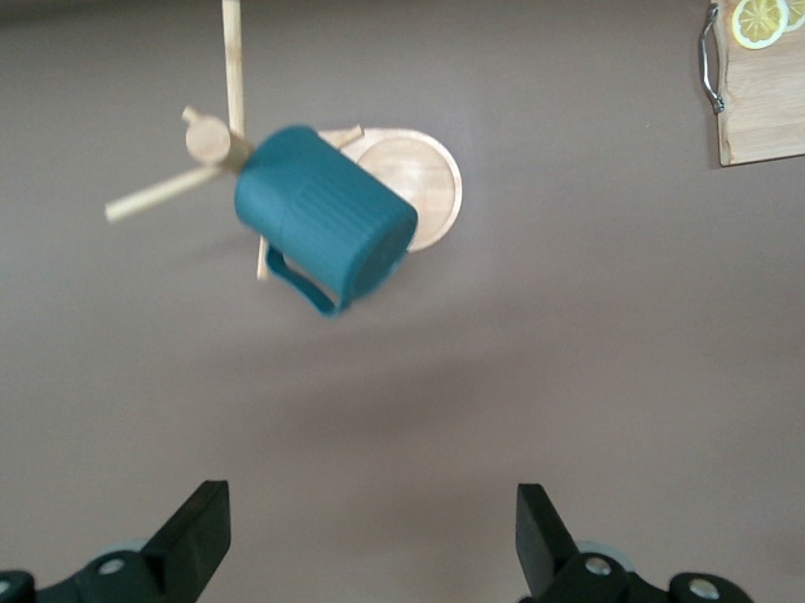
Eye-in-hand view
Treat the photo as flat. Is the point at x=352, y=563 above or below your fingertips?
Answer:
In the photo, the point at x=352, y=563 is below the fingertips.
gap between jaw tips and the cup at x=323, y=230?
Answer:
I estimate 0.168 m.
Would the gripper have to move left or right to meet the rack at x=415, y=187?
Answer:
I'd say right.
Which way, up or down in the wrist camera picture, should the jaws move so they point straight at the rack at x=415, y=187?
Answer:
The gripper should go up.
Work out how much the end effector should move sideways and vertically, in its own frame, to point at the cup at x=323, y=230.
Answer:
You'd move 0.038 m left and 0.096 m up.
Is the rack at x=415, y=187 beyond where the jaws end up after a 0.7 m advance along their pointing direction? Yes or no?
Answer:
No.
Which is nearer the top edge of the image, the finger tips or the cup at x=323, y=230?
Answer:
The cup at x=323, y=230 is closer to the top edge than the finger tips.
